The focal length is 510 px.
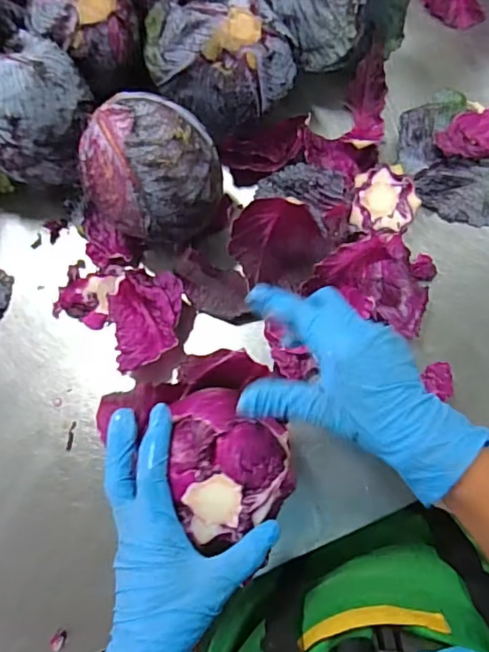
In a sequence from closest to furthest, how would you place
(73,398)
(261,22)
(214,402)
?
(214,402)
(261,22)
(73,398)

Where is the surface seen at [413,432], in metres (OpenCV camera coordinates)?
(0.109, 0.068, 0.321)

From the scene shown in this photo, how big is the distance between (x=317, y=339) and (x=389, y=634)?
20.7 centimetres

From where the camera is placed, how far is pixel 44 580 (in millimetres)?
478

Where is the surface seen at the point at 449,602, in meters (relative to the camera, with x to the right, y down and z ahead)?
(0.158, 0.212, 0.382)

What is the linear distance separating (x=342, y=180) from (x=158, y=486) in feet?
1.10

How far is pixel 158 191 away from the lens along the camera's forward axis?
17.59 inches

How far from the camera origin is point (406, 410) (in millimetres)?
325

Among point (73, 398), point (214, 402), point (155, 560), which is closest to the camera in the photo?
point (155, 560)

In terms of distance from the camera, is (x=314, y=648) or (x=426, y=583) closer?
(x=314, y=648)

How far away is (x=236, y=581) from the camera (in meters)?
0.35

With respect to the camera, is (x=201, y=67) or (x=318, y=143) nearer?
(x=201, y=67)

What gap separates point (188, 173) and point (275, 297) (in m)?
0.15

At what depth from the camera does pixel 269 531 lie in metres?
0.37

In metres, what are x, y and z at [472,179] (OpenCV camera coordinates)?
(0.242, -0.155, 0.516)

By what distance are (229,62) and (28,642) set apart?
53.2 centimetres

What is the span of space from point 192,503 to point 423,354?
0.26 meters

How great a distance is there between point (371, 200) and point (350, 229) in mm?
37

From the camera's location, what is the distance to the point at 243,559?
0.35 m

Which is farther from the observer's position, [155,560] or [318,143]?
[318,143]

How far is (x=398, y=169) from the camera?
0.50 m

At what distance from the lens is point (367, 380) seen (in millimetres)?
326

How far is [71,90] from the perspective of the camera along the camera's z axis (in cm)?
49.4
